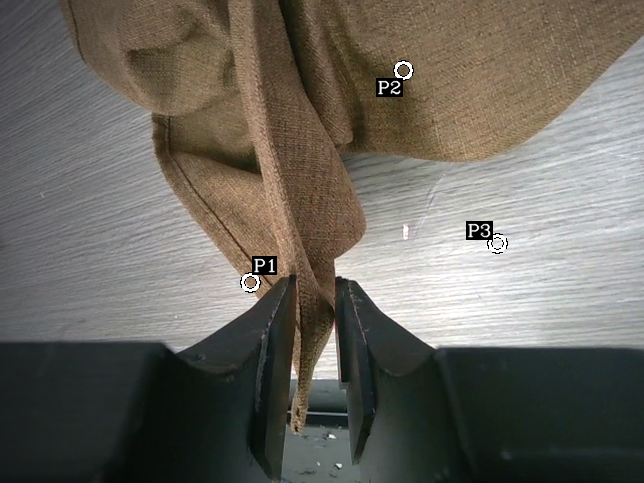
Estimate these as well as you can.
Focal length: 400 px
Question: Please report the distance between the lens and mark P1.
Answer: 19.8 cm

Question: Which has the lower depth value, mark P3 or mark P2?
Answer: Mark P2

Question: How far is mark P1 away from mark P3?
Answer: 12.4 cm

